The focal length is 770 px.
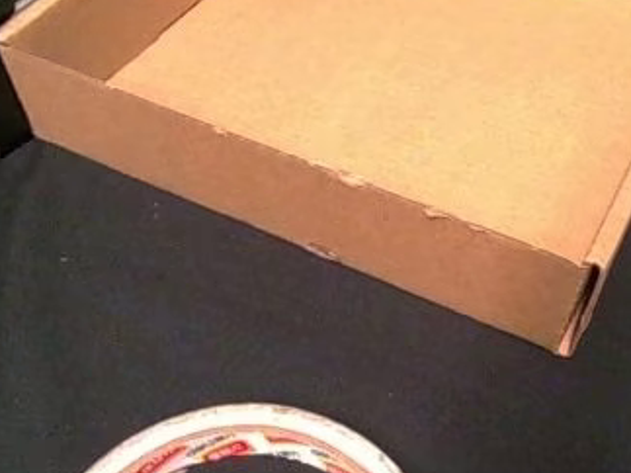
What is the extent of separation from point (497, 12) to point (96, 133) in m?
0.170

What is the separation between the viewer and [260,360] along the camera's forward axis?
0.215m

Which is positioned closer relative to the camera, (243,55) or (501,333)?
(501,333)

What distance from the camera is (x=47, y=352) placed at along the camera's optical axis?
0.726 ft

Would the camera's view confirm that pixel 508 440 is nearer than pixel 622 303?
Yes

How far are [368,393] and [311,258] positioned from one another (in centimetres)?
5.1

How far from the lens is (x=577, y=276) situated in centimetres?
18.6

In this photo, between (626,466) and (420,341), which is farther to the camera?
(420,341)

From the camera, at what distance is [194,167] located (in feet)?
0.797

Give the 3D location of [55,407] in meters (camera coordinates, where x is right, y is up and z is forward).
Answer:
(-0.068, -0.045, 0.209)

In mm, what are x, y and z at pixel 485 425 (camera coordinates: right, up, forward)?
(45, -50, 197)

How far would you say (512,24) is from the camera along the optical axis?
31.6 centimetres

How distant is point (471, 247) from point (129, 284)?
103mm

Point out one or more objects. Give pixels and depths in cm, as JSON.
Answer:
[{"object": "brown box", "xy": [270, 188], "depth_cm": 22.9}, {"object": "white tape", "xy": [270, 427], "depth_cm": 19.4}]

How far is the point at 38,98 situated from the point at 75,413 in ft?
0.360

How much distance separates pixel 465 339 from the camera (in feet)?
0.707

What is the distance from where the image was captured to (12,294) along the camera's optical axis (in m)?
0.236

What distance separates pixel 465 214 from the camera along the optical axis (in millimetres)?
247
